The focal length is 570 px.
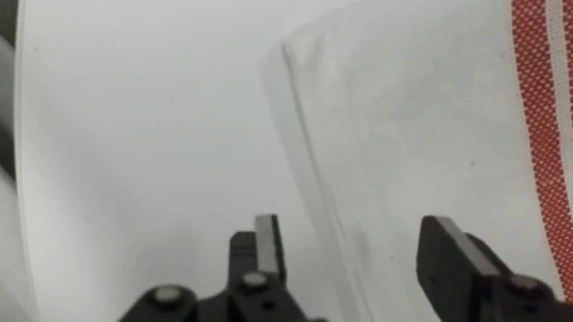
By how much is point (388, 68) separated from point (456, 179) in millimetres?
48

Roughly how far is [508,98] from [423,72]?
30 millimetres

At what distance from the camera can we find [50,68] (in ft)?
0.668

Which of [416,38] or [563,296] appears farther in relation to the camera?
[563,296]

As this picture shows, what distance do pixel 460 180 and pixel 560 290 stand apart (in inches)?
2.36

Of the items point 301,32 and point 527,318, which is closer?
point 527,318

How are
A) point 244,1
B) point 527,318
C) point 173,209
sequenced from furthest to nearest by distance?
point 173,209 → point 244,1 → point 527,318

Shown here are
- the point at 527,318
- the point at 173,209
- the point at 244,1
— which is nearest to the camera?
the point at 527,318

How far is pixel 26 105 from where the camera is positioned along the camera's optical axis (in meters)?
0.208

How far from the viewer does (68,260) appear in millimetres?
229

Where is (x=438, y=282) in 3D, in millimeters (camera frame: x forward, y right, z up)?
(163, 43, -35)

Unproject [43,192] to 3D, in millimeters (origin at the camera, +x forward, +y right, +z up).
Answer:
(220, -97, -13)

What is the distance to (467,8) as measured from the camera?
191mm

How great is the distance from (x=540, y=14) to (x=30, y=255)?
0.211 meters

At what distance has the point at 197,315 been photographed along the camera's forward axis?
4.61 inches

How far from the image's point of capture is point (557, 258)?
21.6cm

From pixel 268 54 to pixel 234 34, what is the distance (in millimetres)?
14

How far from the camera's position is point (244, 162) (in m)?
0.212

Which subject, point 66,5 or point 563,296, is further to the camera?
point 563,296

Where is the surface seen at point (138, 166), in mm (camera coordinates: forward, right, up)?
(215, -57, -2)

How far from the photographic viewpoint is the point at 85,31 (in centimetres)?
19.9

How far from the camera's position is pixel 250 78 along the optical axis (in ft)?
0.662

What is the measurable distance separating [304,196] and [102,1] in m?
0.101
